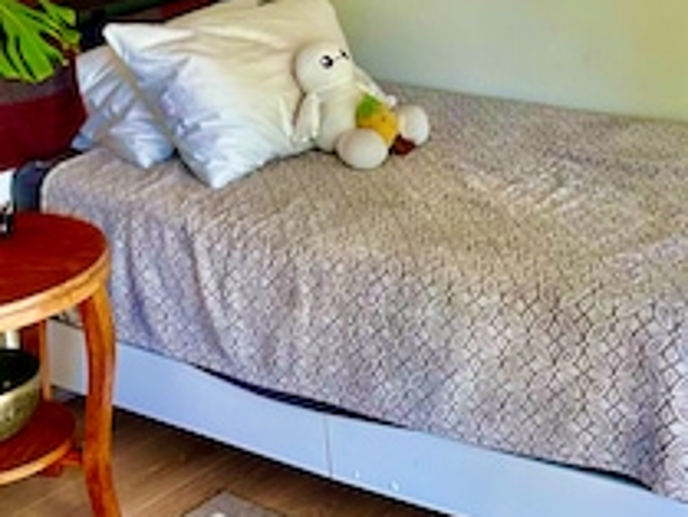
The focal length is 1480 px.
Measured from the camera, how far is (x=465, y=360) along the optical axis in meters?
2.30

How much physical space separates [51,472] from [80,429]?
171 mm

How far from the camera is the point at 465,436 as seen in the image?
7.68 feet

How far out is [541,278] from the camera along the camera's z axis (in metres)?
2.27

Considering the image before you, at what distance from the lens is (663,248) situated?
91.4 inches

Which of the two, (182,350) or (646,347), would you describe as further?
(182,350)

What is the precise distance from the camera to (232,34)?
3.01m

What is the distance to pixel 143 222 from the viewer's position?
9.09 ft

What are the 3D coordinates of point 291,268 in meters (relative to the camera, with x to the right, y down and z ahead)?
(-0.09, 0.02, 2.53)

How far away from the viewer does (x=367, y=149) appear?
283cm

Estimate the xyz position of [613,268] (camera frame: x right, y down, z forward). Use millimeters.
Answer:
(413, 15, 2260)

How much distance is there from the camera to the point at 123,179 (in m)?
2.89

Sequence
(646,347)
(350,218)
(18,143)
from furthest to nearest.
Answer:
(18,143) → (350,218) → (646,347)

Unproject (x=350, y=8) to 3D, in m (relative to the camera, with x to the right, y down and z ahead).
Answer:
(0.02, -0.60, 3.52)

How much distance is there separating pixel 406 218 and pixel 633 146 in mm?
559

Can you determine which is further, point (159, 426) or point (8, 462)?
point (159, 426)

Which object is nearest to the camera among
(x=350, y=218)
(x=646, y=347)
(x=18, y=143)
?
(x=646, y=347)

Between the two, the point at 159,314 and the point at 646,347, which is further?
the point at 159,314

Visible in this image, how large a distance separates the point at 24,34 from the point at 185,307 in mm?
635

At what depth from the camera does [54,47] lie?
301 cm

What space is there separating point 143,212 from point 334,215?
1.30ft

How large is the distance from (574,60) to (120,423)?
1.23m

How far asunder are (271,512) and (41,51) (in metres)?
0.98
